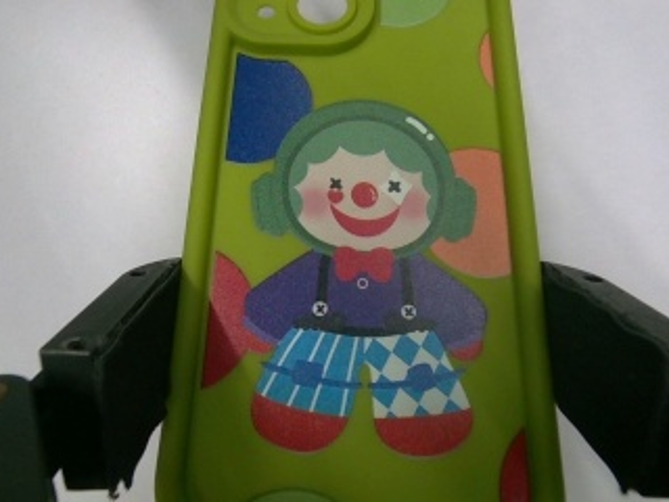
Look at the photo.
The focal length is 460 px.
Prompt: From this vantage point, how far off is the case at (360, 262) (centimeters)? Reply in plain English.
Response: It's roughly 8.4 cm from the lens.

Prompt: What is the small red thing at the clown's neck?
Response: A bow tie

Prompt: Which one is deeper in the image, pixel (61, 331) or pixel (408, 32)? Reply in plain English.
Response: Looks like pixel (408, 32).

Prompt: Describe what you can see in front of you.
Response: A lime-green phone case with a cartoon clown printed on it sits between two black gripper jaws. Coloured round patches in blue, orange, red and green are scattered around the clown. The background is a plain, whitish surface.

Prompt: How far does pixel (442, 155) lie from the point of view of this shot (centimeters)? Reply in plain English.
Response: Approximately 9.1 cm.

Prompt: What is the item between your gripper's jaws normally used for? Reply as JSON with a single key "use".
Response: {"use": "covering and protecting a phone"}

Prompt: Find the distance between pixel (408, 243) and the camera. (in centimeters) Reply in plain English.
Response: It's about 8.6 cm away.

